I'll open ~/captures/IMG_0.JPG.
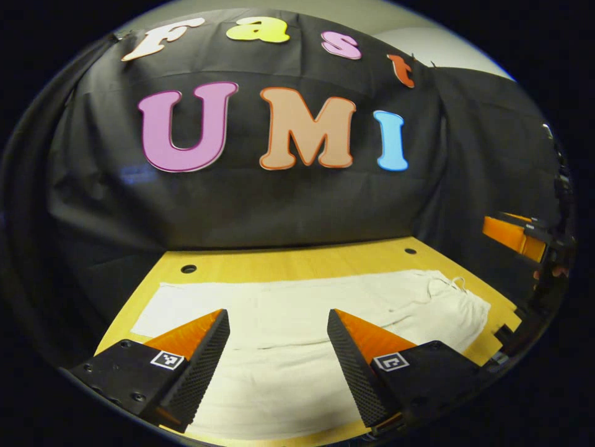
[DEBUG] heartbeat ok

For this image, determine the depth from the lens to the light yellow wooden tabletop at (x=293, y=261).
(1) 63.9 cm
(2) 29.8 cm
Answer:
(1)
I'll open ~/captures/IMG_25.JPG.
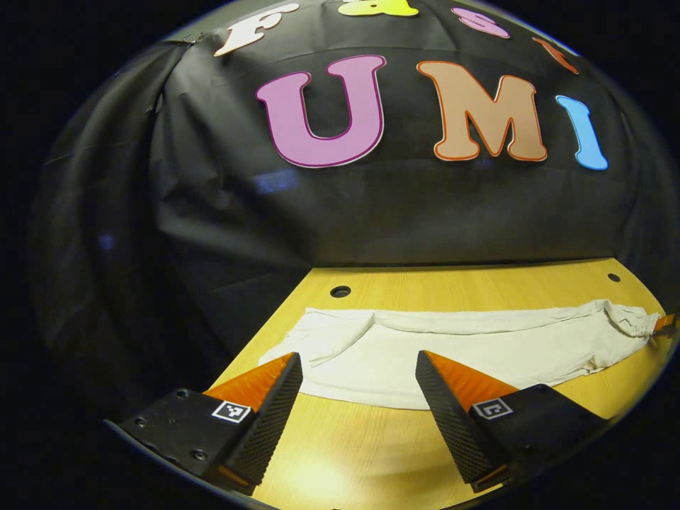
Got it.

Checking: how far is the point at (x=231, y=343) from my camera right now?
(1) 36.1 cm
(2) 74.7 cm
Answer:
(2)
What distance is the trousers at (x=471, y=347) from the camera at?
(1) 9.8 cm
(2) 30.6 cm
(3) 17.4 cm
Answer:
(2)
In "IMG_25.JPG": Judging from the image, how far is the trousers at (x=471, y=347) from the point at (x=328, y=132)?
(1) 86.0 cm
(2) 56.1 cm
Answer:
(2)
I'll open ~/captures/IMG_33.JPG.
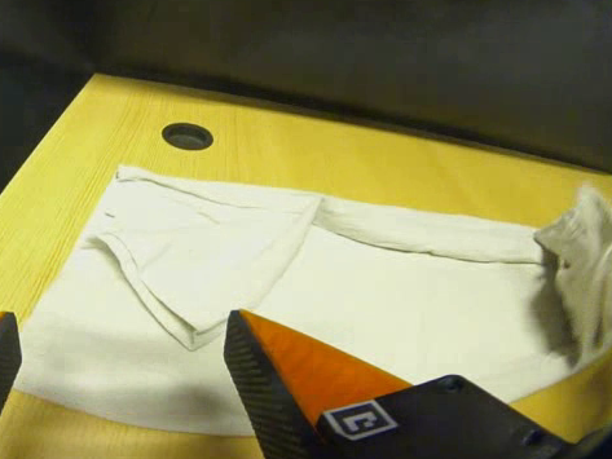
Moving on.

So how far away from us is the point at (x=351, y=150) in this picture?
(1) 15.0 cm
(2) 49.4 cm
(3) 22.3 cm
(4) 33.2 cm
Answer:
(2)
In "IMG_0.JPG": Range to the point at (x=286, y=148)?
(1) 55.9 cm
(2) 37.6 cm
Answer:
(1)
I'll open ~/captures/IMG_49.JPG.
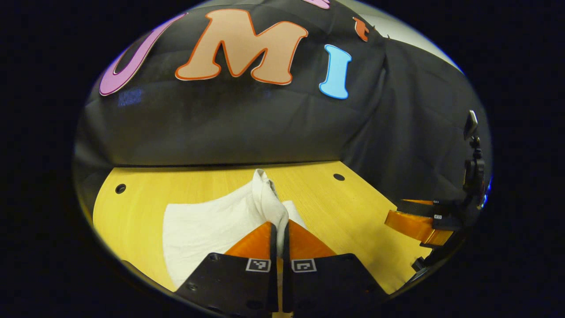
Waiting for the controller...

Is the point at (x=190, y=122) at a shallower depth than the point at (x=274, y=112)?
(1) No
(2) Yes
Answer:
(2)
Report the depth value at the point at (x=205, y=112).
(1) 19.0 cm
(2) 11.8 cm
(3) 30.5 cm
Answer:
(3)
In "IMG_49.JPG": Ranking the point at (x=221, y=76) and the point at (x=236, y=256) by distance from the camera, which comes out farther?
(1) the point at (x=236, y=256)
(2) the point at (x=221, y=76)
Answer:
(2)
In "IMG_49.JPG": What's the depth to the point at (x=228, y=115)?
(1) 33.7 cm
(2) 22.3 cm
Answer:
(1)
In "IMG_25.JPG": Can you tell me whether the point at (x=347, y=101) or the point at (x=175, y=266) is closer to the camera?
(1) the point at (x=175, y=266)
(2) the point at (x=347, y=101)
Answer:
(2)
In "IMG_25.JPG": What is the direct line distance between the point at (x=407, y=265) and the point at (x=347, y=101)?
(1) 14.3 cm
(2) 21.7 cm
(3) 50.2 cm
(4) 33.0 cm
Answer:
(3)
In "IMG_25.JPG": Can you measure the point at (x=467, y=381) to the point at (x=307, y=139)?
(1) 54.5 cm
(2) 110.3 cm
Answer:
(1)
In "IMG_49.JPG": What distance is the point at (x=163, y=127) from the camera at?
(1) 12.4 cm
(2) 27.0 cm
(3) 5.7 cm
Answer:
(2)
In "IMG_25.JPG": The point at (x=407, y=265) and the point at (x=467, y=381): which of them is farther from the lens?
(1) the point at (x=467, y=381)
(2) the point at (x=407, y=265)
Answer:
(2)
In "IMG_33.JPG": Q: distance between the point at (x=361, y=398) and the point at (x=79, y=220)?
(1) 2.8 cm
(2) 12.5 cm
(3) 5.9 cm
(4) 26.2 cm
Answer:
(4)
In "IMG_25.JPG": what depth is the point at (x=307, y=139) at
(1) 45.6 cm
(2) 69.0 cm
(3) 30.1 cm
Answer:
(1)
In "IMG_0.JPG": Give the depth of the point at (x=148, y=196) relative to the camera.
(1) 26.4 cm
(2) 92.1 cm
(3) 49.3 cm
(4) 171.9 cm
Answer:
(3)
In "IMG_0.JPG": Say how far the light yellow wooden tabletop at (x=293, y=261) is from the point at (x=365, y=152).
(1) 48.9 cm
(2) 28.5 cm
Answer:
(1)
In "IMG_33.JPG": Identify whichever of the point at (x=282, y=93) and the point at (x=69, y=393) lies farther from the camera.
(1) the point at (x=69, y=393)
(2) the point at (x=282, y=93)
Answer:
(2)
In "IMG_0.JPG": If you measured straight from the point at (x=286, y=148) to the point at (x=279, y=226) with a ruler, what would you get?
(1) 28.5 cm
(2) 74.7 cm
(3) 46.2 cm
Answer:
(1)
